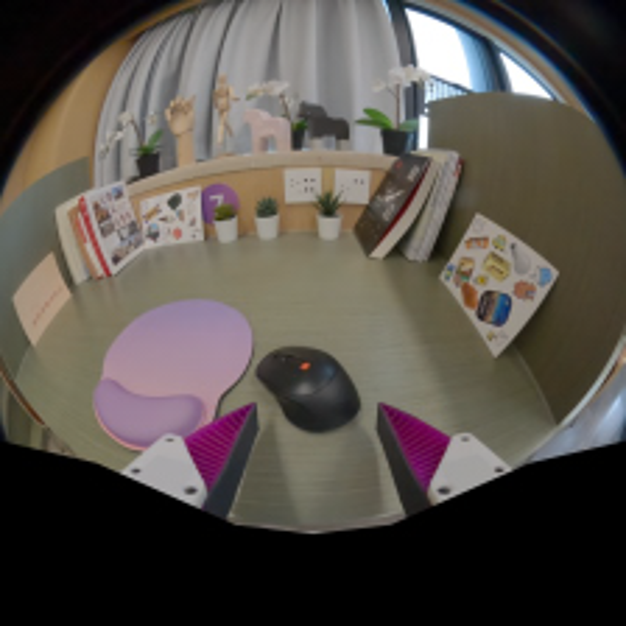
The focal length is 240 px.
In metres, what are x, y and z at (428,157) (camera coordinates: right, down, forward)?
(0.215, -0.288, 0.350)

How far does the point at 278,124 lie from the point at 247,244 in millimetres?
341

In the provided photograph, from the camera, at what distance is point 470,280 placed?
0.339 metres

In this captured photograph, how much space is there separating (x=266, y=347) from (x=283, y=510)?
7.31 inches

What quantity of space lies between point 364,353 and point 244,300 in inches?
7.78

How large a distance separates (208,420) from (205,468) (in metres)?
0.138

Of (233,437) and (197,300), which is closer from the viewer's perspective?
(233,437)

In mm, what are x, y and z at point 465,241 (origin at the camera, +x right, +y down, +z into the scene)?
(273, -127, 366)

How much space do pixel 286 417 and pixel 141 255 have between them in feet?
2.077

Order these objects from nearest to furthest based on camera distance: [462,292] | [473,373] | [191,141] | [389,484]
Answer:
[389,484], [473,373], [462,292], [191,141]

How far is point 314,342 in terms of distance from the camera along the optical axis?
11.54 inches

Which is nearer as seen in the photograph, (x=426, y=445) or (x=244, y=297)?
(x=426, y=445)

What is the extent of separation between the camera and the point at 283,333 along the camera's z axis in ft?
1.005

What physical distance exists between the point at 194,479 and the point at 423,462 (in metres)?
0.092

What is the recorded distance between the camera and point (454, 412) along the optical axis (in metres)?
0.206

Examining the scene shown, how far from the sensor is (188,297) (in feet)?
1.226

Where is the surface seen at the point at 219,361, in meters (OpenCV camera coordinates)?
(-0.108, 0.057, 0.262)

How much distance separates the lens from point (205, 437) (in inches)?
4.07

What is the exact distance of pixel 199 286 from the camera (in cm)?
40.0

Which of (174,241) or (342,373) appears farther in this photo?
(174,241)

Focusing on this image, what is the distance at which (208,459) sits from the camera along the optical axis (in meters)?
0.086

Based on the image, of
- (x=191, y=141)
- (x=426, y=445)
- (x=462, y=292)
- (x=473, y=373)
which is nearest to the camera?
(x=426, y=445)

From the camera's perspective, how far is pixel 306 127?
626 millimetres
